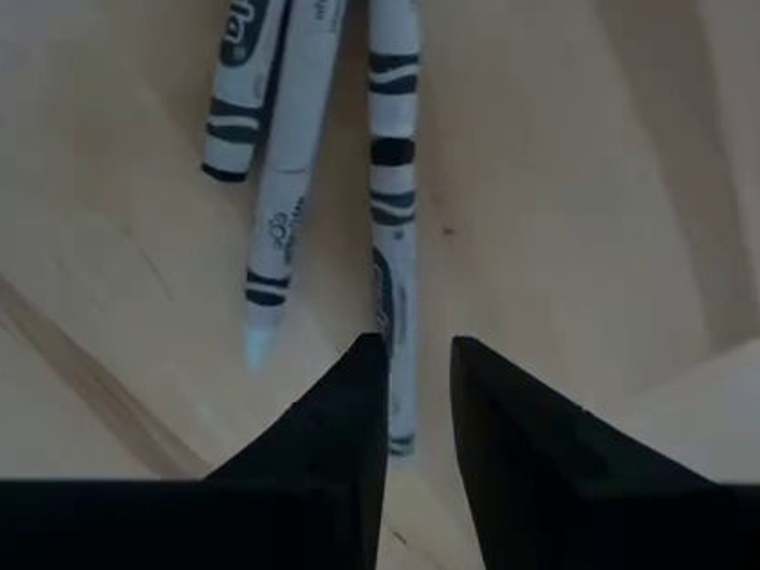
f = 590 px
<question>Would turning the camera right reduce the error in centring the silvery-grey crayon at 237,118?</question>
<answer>no</answer>
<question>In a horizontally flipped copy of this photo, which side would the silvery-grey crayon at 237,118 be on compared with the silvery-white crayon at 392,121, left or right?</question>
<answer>right</answer>
